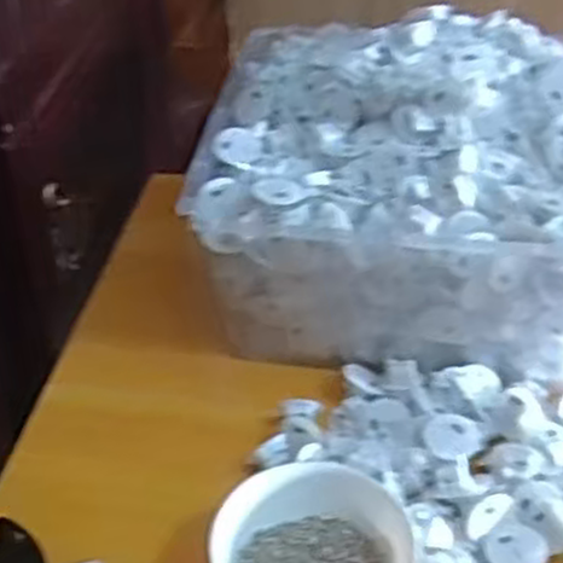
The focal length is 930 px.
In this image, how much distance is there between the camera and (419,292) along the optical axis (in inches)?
25.01

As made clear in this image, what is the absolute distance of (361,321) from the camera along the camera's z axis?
25.90 inches

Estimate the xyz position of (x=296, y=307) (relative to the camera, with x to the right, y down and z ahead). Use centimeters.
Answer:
(1.0, 1.9, 65.8)

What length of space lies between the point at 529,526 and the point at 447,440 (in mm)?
71

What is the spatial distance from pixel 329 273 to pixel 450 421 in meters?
0.125

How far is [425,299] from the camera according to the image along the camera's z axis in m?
0.639

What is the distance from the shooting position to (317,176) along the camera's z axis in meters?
0.649

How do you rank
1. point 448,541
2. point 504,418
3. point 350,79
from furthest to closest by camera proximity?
point 350,79
point 504,418
point 448,541

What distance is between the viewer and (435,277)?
0.612 m

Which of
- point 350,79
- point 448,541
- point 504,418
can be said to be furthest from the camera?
point 350,79

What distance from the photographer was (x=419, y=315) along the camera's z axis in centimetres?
64.7

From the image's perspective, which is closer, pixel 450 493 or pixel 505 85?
pixel 450 493

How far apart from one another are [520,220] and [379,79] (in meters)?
0.152

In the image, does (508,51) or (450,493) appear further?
(508,51)

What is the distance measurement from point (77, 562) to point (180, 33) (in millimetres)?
1223

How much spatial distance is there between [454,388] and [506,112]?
0.204 m

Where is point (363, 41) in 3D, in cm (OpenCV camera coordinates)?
(6.1, -18.1, 72.6)

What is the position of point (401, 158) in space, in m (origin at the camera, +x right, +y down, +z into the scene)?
(0.082, -0.084, 0.656)

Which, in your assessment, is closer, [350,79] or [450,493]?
[450,493]

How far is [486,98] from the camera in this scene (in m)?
0.708

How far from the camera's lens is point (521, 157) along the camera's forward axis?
0.675 m

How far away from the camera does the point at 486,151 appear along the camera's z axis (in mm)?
663

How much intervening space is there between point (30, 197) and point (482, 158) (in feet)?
1.042
